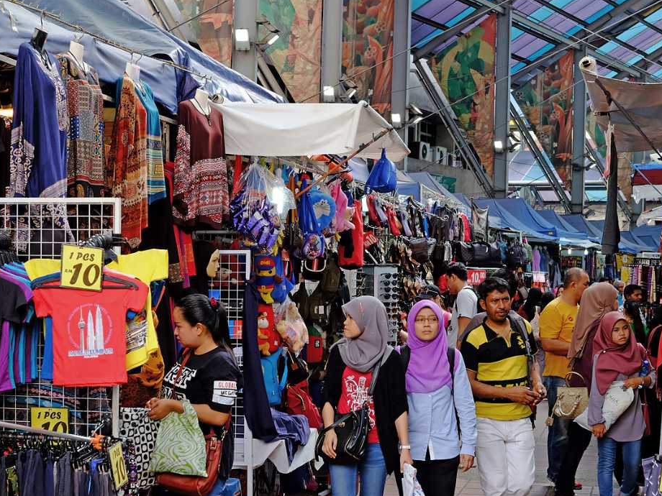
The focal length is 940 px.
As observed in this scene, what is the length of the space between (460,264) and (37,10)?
183 inches

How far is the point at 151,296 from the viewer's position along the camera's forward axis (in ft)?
13.5

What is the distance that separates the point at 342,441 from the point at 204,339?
87 centimetres

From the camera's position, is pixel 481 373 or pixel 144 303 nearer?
pixel 144 303

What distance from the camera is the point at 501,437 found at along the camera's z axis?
5.36 m

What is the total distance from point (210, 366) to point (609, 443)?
325cm

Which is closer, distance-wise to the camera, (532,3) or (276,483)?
(276,483)

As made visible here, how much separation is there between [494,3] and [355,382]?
20785mm

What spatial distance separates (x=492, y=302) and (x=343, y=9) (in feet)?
40.7

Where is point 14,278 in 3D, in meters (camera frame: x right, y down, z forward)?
(-1.23, 0.12, 3.68)

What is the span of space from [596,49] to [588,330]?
2547 cm

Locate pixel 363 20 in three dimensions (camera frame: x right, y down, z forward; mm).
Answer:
(629, -4468, 18471)

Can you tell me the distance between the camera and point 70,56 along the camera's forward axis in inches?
183

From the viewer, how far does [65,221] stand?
4130mm

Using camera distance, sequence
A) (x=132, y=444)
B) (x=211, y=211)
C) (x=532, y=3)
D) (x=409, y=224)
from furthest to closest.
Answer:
(x=532, y=3)
(x=409, y=224)
(x=211, y=211)
(x=132, y=444)

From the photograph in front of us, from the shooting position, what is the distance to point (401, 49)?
61.7 feet

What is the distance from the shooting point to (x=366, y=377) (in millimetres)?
4874

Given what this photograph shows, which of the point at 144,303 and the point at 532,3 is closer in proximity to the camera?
the point at 144,303

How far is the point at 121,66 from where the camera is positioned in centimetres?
515

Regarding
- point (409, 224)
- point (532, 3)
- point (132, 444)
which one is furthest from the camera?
point (532, 3)

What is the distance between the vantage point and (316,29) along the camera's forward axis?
46.5 ft

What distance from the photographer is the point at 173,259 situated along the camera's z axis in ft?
17.6

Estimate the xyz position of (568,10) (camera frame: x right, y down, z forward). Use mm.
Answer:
(6848, -6869, 27056)
